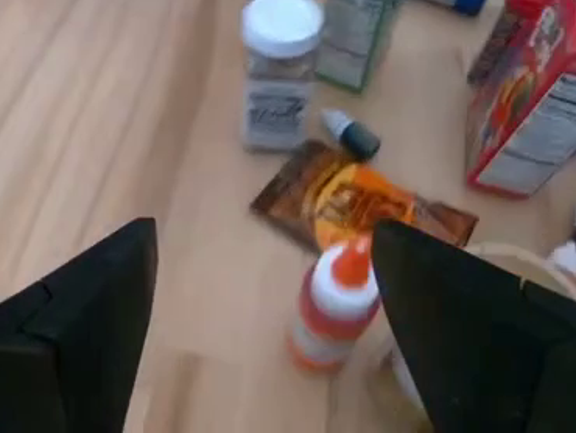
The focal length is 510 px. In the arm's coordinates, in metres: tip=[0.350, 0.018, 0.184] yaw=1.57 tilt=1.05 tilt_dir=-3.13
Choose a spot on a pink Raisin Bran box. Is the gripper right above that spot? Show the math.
Pink Raisin Bran box: pixel (558, 88)
Where the gripper would land: below the image
Error right in the image ~ 0.163 m
Error up in the image ~ 0.140 m
Image right, in the arm's axes = (cos(yaw), sin(yaw)) = (cos(1.57), sin(1.57)) = (0.001, 1.000)
Image up, in the arm's axes = (-sin(yaw), cos(yaw)) = (-1.000, 0.001)
Move = error right * image right + error up * image up = 0.163 * (0.001, 1.000) + 0.140 * (-1.000, 0.001) = (-0.140, 0.163) m
Goal = tip + move = (0.350, 0.018) + (-0.140, 0.163) = (0.210, 0.181) m
Length of the move = sqrt((-0.140)**2 + 0.163**2) = 0.215 m
Lined up (within 0.02 m)? 0.215 >= 0.02, so no
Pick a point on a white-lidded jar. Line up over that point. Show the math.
White-lidded jar: pixel (282, 14)
Where the gripper would land: below the image
Error right in the image ~ 0.022 m
Error up in the image ~ 0.192 m
Image right, in the arm's axes = (cos(yaw), sin(yaw)) = (cos(1.57), sin(1.57)) = (0.001, 1.000)
Image up, in the arm's axes = (-sin(yaw), cos(yaw)) = (-1.000, 0.001)
Move = error right * image right + error up * image up = 0.022 * (0.001, 1.000) + 0.192 * (-1.000, 0.001) = (-0.192, 0.022) m
Goal = tip + move = (0.350, 0.018) + (-0.192, 0.022) = (0.158, 0.040) m
Length of the move = sqrt((-0.192)**2 + 0.022**2) = 0.193 m
Lined up before moving (within 0.02 m)? 0.193 >= 0.02, so no
